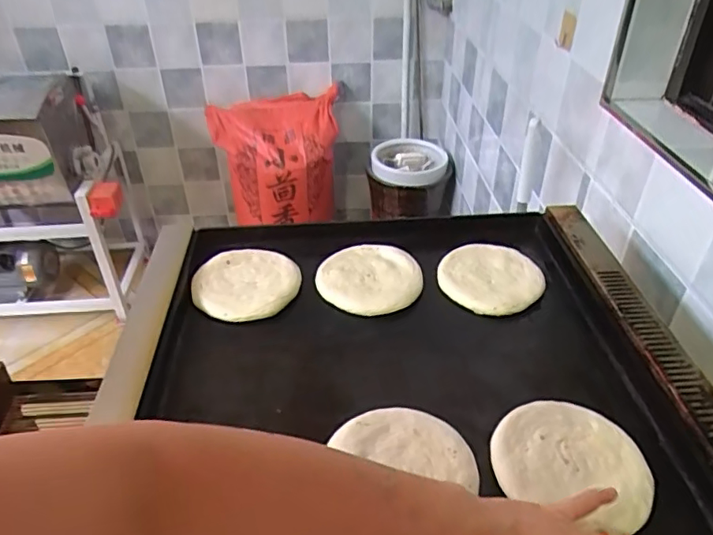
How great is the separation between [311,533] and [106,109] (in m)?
1.793

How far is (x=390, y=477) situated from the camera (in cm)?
35.4

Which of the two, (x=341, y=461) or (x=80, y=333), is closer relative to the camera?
(x=341, y=461)

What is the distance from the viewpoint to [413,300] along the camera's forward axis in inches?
26.20

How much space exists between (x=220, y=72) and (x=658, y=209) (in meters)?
1.580

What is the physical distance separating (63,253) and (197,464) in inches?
81.10

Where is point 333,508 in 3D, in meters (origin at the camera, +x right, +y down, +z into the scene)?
(-0.014, 0.142, 0.328)

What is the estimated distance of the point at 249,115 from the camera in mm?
1838

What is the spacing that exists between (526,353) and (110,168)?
1.421 m

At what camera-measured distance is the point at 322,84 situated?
80.07 inches

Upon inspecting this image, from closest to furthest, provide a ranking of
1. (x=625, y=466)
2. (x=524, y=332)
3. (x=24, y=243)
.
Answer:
(x=625, y=466) → (x=524, y=332) → (x=24, y=243)

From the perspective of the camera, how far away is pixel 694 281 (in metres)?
0.683

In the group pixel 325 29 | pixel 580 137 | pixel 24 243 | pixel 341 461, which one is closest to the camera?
pixel 341 461

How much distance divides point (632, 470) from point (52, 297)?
182.6 centimetres

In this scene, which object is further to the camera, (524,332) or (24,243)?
(24,243)

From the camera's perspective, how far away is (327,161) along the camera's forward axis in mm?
1831

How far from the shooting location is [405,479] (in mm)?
361

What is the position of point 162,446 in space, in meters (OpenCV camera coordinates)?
(-0.106, 0.098, 0.304)

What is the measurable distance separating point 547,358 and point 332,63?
5.225ft

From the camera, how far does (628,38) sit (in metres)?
0.863

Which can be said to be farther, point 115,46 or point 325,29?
point 325,29

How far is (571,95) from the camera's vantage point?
1.062 m

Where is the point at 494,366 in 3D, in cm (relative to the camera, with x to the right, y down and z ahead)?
(14.4, 10.4, 58.2)
